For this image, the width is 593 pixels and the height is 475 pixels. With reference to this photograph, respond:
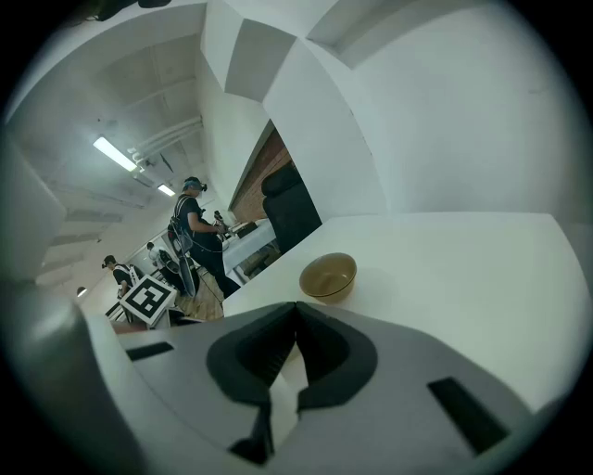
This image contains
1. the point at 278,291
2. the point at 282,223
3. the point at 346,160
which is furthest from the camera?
the point at 282,223

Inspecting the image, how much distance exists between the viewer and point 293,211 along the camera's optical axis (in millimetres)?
973

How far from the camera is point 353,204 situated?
54.4 cm

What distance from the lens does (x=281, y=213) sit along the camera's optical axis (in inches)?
40.83

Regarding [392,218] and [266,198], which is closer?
[392,218]

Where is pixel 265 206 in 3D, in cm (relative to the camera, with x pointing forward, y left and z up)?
(110.3, 23.9, 22.6)

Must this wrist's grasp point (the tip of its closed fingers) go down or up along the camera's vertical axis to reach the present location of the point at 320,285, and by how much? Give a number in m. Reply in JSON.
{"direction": "down", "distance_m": 0.059}

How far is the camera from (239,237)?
1.536 metres

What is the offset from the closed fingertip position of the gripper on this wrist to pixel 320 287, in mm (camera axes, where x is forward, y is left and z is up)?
(186, -61, -62)

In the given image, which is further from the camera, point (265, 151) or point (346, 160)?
point (265, 151)

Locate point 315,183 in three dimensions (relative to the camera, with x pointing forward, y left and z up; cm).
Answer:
(65.6, -9.9, 24.9)

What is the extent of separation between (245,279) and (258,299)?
95.2cm

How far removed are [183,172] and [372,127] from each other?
15.933 feet

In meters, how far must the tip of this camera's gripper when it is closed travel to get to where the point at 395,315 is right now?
0.189

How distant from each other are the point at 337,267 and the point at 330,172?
0.418 metres

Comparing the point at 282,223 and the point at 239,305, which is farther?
the point at 282,223

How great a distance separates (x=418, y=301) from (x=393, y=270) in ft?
0.281

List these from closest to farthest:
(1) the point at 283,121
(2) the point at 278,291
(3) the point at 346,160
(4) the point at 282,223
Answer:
(2) the point at 278,291, (3) the point at 346,160, (1) the point at 283,121, (4) the point at 282,223

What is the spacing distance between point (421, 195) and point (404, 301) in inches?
13.03

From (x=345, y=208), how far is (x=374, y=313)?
476 mm

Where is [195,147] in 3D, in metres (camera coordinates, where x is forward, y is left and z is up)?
(2.689, 2.430, 2.120)

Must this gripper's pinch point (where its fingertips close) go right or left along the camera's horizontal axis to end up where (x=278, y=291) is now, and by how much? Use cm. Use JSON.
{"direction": "left", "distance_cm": 3.9}

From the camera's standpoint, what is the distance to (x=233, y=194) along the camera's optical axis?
254.4 cm

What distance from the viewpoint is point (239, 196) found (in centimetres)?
272.1

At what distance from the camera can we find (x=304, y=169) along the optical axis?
0.661 m

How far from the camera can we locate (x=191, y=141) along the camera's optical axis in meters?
2.382

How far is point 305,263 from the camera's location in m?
0.434
